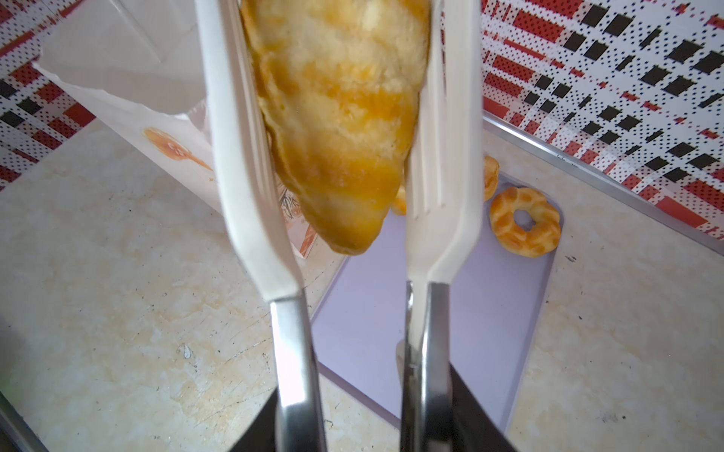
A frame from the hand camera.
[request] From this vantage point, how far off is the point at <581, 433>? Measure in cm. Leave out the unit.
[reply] 31.0
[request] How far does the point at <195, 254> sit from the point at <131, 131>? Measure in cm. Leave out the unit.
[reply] 23.8
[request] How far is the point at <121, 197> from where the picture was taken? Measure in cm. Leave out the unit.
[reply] 40.9
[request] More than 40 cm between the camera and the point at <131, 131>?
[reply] No
